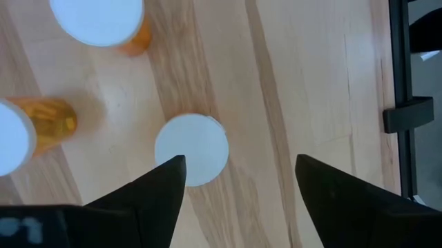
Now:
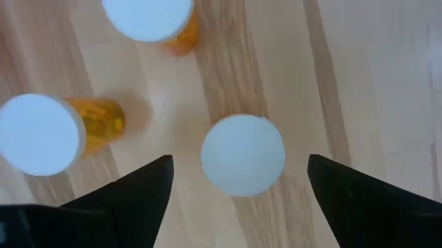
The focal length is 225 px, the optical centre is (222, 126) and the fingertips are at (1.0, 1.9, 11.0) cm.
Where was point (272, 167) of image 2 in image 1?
[217, 160]
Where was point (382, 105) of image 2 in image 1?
[313, 103]
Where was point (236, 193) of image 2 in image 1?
[189, 184]
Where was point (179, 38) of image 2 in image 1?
[132, 41]
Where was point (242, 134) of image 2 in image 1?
[191, 132]
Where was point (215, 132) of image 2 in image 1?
[167, 130]
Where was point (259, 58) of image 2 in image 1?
[208, 61]
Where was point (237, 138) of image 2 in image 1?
[186, 135]
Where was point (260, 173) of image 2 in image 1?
[207, 165]
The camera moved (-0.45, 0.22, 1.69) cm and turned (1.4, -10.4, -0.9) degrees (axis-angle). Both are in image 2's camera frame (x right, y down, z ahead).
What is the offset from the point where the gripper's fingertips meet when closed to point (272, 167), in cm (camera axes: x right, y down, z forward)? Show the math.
Same point in image 1: (217, 160)
Lens distortion: small
With the camera's turn undone = (217, 160) rotated by (-1.4, 10.4, 0.9) degrees = (258, 166)
Shift in x = 258 - 272 = -14 px
Pixels from centre = 258 - 222 = 36 px
Depth = (focal length * move right - pixels from centre * move ahead) / shift = (225 * (-0.45) - 36 * 1.69) / (-14) = (-101.25 - 60.84) / (-14) = -162.09 / (-14) = 11.6 cm
Right of the camera = (x - centre x) * depth / focal length = (272 - 222) * 11.6 / 225 = 2.6 cm
Down from the camera = (y - centre y) * depth / focal length = (167 - 126) * 11.6 / 225 = 2.1 cm
From the fingertips = (right, down, depth) - fingertips = (2.6, 2.1, 11.6) - (1.0, 1.9, 11.0) = (1.6, 0.2, 0.6) cm
If I closed now, would that point be between the fingertips? maybe
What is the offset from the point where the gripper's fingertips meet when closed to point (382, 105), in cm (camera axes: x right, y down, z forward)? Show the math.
Same point in image 1: (313, 103)
Lens distortion: small, but the point shifts too little to triangulate reliably
Depth by eye ≈ 18.0 cm
Right of the camera ≈ 13.0 cm
Down from the camera ≈ -1.7 cm
From the fingertips = (right, down, depth) - fingertips = (13.0, -1.7, 18.0) - (1.0, 1.9, 11.0) = (12.0, -3.6, 7.0) cm
If I closed now, would that point be between the fingertips? no
